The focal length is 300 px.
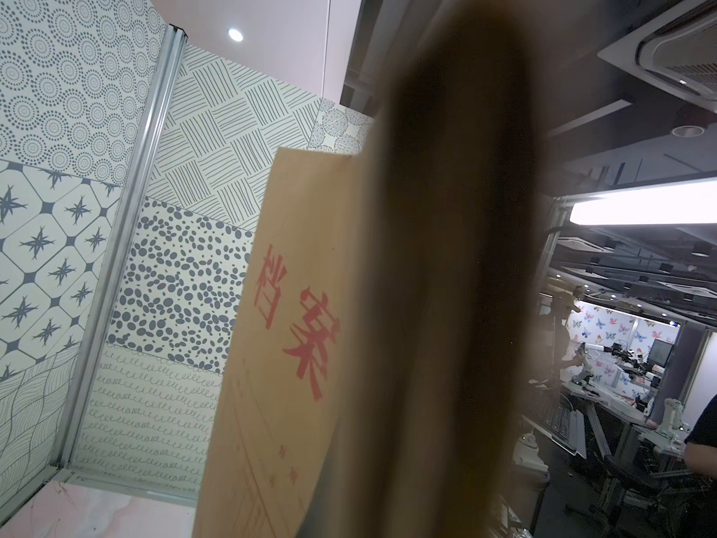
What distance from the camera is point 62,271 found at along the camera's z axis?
0.56 meters

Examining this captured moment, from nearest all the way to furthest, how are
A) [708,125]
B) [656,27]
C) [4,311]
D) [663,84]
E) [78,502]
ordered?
[4,311]
[78,502]
[656,27]
[663,84]
[708,125]

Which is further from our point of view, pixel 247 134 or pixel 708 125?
pixel 708 125

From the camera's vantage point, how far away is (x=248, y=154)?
0.70 meters

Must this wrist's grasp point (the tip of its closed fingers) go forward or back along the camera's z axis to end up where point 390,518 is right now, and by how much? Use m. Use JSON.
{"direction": "back", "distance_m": 0.035}

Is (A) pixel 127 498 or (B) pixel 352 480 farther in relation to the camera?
(A) pixel 127 498

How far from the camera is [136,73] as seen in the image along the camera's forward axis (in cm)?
58.3

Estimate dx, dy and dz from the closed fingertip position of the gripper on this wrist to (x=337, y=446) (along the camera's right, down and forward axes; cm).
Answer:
(-0.4, -0.8, -2.2)

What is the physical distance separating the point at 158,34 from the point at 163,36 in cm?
2.0

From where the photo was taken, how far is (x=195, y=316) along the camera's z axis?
2.388ft

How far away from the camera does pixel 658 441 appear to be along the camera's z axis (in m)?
2.33

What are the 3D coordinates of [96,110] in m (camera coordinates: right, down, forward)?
(-0.459, -0.260, 0.514)

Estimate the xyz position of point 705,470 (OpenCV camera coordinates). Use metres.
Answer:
(1.126, 0.610, 1.013)

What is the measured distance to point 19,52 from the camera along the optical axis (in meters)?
0.37

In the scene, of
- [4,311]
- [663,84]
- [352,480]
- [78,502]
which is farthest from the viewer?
[663,84]

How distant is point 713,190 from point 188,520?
115.5 centimetres

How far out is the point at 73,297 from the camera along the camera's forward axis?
0.60 metres

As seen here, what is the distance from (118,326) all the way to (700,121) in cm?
344.2

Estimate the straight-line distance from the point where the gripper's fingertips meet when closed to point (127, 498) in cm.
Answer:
86.2

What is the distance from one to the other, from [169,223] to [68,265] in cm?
19.4

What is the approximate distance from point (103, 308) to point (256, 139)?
503mm

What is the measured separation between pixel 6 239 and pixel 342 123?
24.47 inches

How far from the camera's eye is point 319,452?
0.280 ft

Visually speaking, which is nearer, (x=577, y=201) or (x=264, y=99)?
(x=264, y=99)

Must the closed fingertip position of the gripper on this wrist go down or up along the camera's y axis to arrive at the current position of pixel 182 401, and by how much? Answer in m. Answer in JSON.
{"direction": "down", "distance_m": 0.258}

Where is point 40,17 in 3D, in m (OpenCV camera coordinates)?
(-0.418, -0.309, 0.382)

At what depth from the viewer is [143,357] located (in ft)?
2.37
